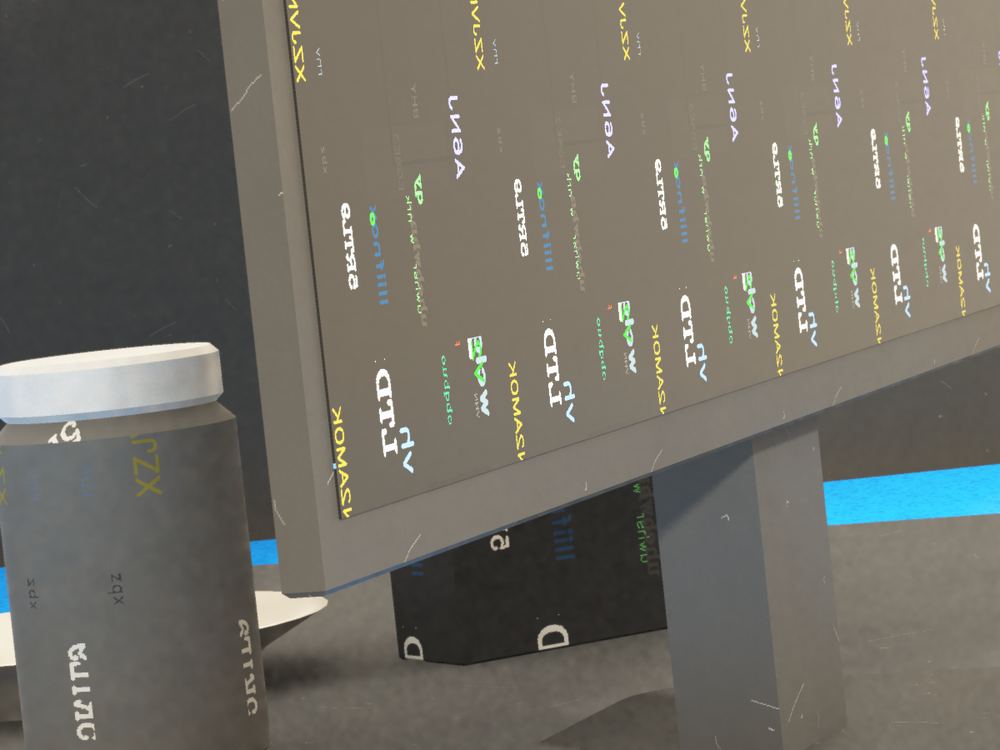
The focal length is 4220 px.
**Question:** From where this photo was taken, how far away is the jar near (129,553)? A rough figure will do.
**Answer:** 109 cm.

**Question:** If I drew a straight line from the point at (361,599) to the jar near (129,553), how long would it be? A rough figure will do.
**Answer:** 43 cm.

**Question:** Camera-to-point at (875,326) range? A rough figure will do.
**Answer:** 104 cm.

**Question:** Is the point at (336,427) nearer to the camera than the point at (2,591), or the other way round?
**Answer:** The point at (336,427).

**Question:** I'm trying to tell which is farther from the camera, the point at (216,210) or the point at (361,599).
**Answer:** The point at (216,210).

